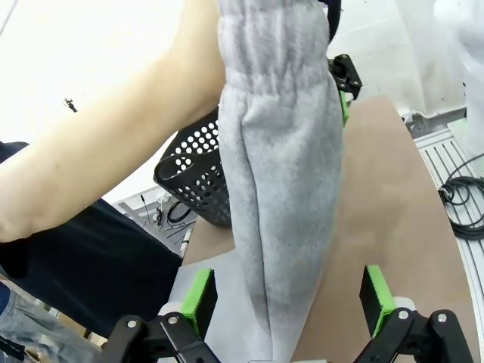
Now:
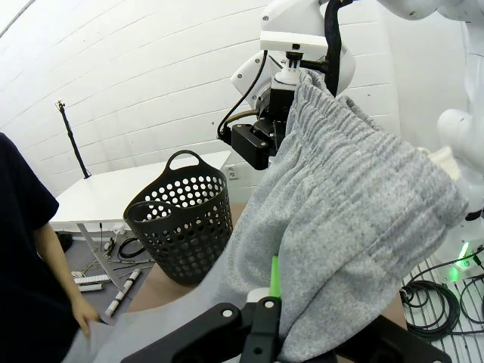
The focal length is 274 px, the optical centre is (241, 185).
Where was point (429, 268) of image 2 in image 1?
[465, 162]
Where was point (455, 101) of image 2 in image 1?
out of view
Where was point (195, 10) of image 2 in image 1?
out of view
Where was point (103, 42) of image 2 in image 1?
[89, 31]
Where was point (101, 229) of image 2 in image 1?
[145, 203]
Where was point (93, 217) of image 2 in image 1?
[132, 193]
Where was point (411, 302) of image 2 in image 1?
[453, 201]
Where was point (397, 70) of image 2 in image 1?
out of view
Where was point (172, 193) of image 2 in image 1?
[194, 145]
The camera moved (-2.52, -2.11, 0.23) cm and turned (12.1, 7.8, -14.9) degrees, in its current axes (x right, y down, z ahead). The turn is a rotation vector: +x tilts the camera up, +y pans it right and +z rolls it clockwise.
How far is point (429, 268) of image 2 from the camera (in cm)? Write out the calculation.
Match in image 1: (465, 162)
Lens distortion: too large to triangulate
Estimated depth ~ 59.3 cm
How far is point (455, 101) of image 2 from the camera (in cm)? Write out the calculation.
Match in image 1: out of view, so can't triangulate
Estimated depth ~ 130.7 cm
